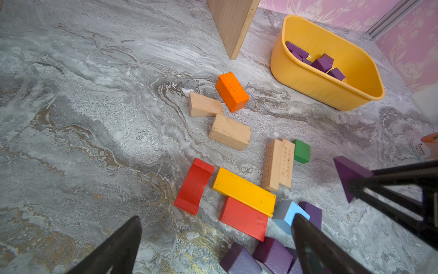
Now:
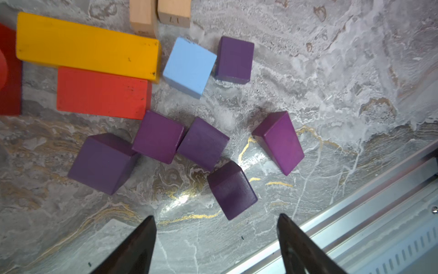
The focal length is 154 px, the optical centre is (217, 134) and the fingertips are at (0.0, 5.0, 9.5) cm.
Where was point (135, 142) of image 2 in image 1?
[266, 258]
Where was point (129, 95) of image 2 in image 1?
[258, 223]
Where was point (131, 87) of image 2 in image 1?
[260, 218]
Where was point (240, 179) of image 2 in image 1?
out of view
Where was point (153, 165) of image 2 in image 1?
out of view
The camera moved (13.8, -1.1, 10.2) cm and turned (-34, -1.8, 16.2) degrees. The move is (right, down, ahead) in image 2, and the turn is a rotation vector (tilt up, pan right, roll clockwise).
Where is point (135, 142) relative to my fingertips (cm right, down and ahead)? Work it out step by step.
In image 1: (266, 258)
Lens distortion: small
Without the rotation = (266, 258) rotated by (34, 1.8, -16.2) degrees = (276, 134)
Parallax in x = 276 − 135 = 141 px
Pixels from centre = 276 − 217 = 59 px
Depth = (focal length × move right − pixels from centre × move ahead) ÷ parallax = (154 × 13.8 − 59 × 10.2) ÷ 141 = (2125.2 − 601.8) ÷ 141 = 1523.4 ÷ 141 = 10.8 cm
Right of the camera = (x − centre x) × depth ÷ focal length = (135 − 217) × 10.8 ÷ 154 = -5.8 cm
Down from the camera = (y − centre y) × depth ÷ focal length = (142 − 134) × 10.8 ÷ 154 = 0.6 cm
Offset = (right, down, depth) − fingertips = (-5.8, 0.6, 10.8) − (0.0, 5.0, 9.5) = (-5.8, -4.4, 1.3) cm
If I closed now, would that point be between the fingertips? no
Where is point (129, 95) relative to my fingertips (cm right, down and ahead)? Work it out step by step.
In image 1: (258, 223)
Lens distortion: small
Without the rotation = (258, 223) rotated by (34, 1.8, -16.2) degrees = (267, 111)
Parallax in x = 267 − 129 = 138 px
Pixels from centre = 267 − 217 = 50 px
Depth = (focal length × move right − pixels from centre × move ahead) ÷ parallax = (154 × 13.8 − 50 × 10.2) ÷ 138 = (2125.2 − 510) ÷ 138 = 1615.2 ÷ 138 = 11.7 cm
Right of the camera ≈ -6.7 cm
Down from the camera ≈ -2.8 cm
Offset = (right, down, depth) − fingertips = (-6.7, -2.8, 11.7) − (0.0, 5.0, 9.5) = (-6.7, -7.8, 2.2) cm
If I closed now, would that point be between the fingertips? no
